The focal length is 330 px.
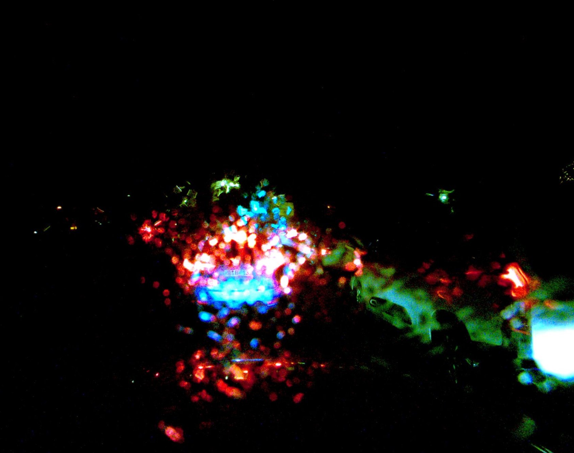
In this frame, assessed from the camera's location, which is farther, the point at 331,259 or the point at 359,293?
the point at 331,259

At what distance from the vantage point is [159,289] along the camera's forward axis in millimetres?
9097

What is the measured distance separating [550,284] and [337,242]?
8.19 m

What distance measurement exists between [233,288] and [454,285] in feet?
11.0

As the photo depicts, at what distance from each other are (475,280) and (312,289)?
6.24 meters

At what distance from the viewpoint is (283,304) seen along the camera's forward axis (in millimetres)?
5533

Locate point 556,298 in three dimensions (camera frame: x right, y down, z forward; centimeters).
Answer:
(199, 54, 268)

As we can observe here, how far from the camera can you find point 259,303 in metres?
5.48

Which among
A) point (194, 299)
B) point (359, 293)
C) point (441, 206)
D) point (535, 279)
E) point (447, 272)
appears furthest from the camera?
point (359, 293)

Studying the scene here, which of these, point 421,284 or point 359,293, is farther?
point 359,293

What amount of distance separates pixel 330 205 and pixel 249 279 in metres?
43.7

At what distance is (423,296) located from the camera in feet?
12.5

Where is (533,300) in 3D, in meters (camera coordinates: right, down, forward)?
(1.85, 0.56, 2.71)

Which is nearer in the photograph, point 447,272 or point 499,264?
point 499,264

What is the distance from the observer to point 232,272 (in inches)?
217

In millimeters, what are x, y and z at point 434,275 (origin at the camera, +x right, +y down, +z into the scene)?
(1530, 515, 3650)

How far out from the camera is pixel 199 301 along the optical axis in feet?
17.7

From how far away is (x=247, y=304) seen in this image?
5392 mm

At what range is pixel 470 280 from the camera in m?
3.02

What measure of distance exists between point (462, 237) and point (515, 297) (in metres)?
0.71

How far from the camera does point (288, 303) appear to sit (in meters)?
5.53

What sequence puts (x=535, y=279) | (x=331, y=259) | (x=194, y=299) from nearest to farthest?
1. (x=535, y=279)
2. (x=194, y=299)
3. (x=331, y=259)

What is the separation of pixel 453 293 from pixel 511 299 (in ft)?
1.89
